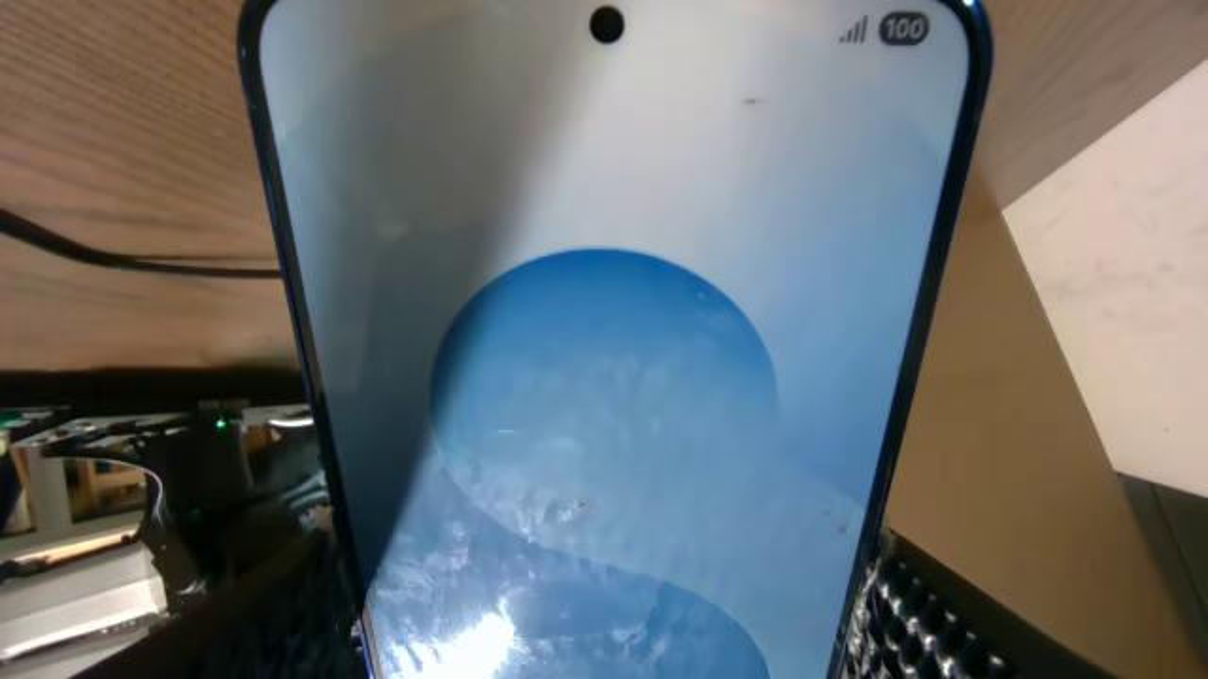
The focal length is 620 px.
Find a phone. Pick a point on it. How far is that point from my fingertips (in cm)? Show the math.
Where the fingertips would meet: at (602, 557), depth: about 9.5 cm
Phone: at (614, 195), depth: about 6.4 cm
Ahead = object depth - fingertip depth = 6.4 - 9.5 = -3.1 cm
Right of the fingertips: about 0.2 cm
Down from the fingertips: about -4.9 cm
Total distance = sqrt(ahead^2 + right^2 + down^2) = sqrt((-3.1)^2 + 0.2^2 + (-4.9)^2) = 5.8 cm
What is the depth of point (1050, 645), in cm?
6.2
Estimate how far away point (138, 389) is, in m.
0.411
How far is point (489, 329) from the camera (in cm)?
7.1
